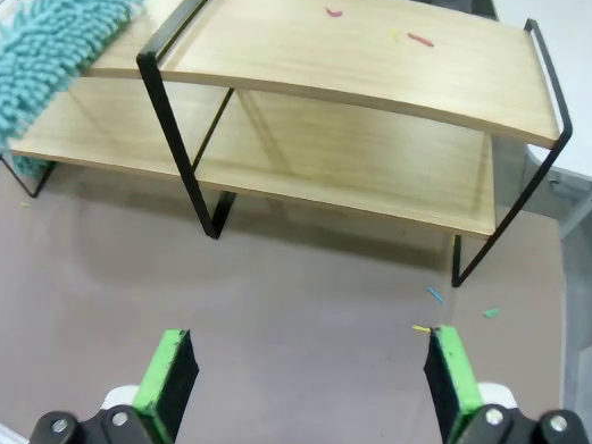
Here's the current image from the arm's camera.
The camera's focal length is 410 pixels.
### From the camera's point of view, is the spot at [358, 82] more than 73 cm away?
no

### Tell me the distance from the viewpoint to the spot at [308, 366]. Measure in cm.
Around 55.7 cm.

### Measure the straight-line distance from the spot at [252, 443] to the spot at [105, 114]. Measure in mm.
Somewhere around 548 mm.

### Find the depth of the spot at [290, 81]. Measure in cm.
It's roughly 35.5 cm from the lens.

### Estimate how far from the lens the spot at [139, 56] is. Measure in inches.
Looks like 14.1 in.

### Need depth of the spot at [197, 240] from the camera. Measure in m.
0.663 m or so.

